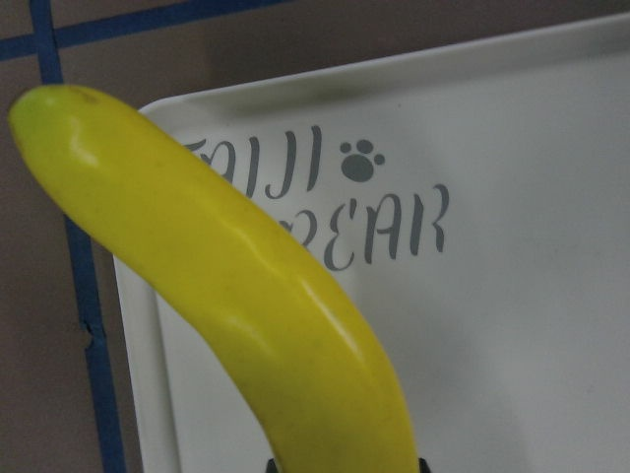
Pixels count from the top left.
The point at [621, 374] sits 19.9 centimetres from the camera.
Relative to the camera, the point at [517, 381] is deeper than the point at [171, 167] by 7.6 centimetres.
From the viewpoint of this photo, the point at [476, 150] is 20.5 centimetres away.
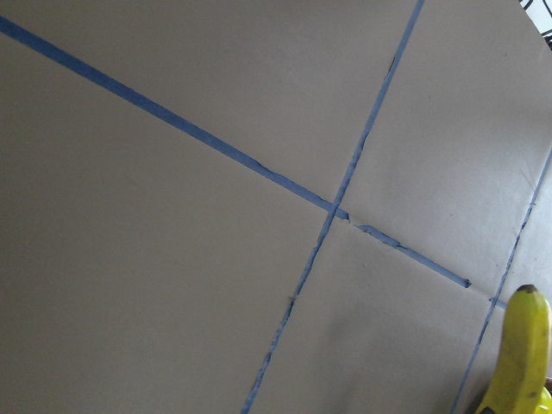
The point at [153, 359] sits 36.1 centimetres from the camera.
From the viewpoint of this photo, the point at [365, 296] is 49.3 centimetres away.
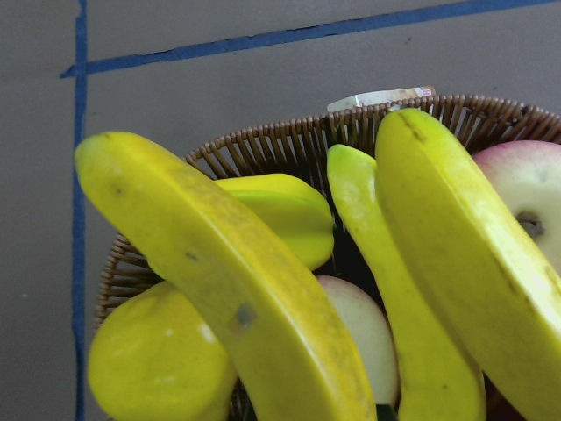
The point at [209, 248] sits 12.2 centimetres from the camera.
From the viewpoint of this photo, the point at [418, 87] is 27.0 centimetres away.
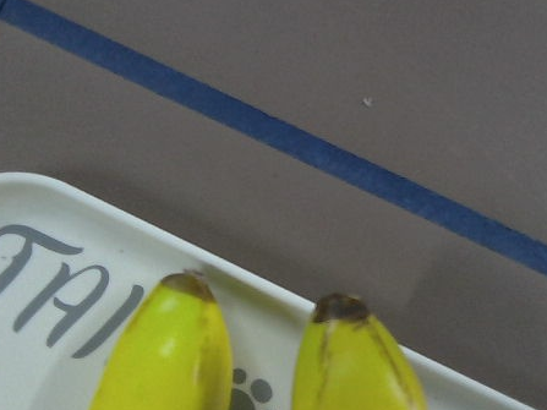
The point at [408, 50] sits 19.3 centimetres from the camera.
From the viewpoint of this photo, the point at [455, 142] is 19.1 centimetres away.
